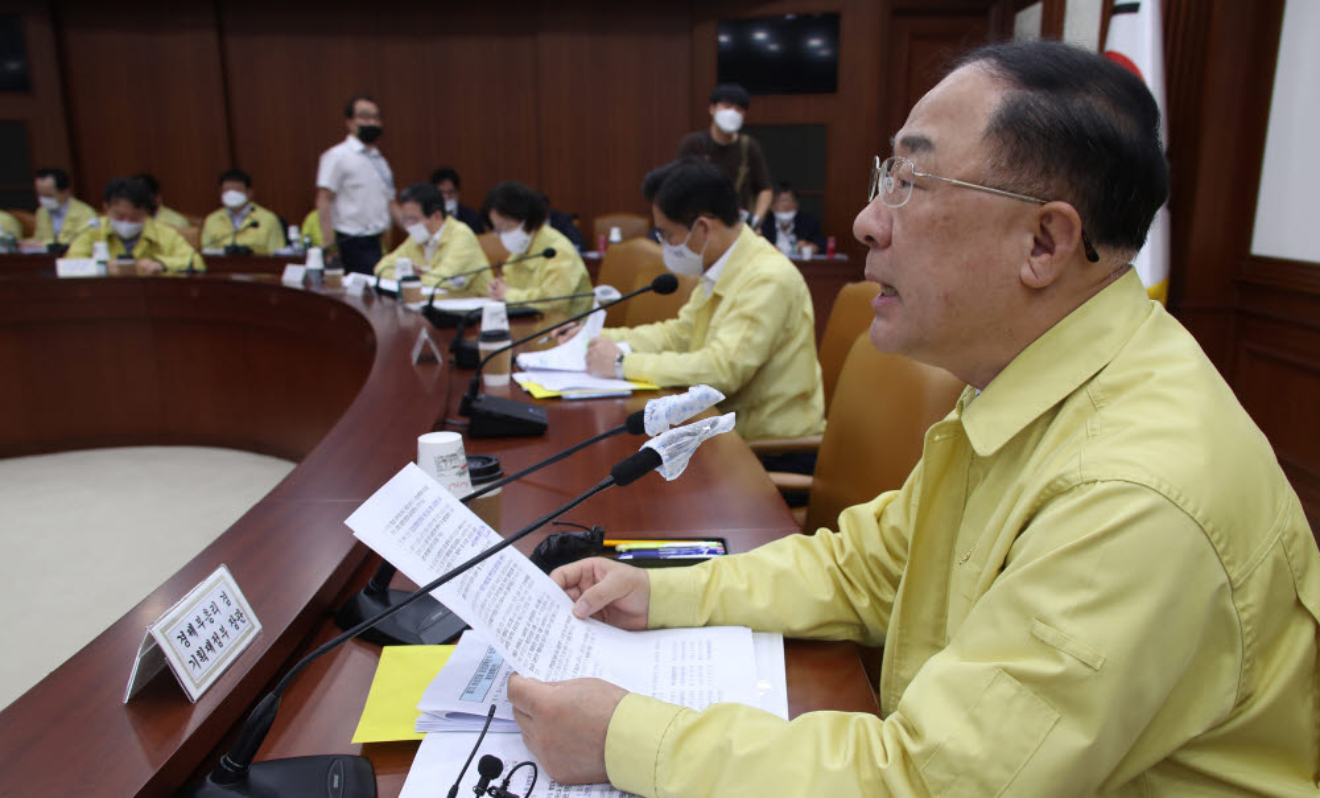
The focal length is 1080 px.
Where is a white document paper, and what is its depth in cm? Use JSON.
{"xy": [543, 607], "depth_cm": 74.2}
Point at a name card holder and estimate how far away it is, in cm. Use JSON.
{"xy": [197, 637], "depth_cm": 68.7}
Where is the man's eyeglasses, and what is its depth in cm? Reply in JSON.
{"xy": [906, 175], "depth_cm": 69.3}
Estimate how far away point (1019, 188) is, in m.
0.654
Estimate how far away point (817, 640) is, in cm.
80.5
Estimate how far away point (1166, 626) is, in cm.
55.7
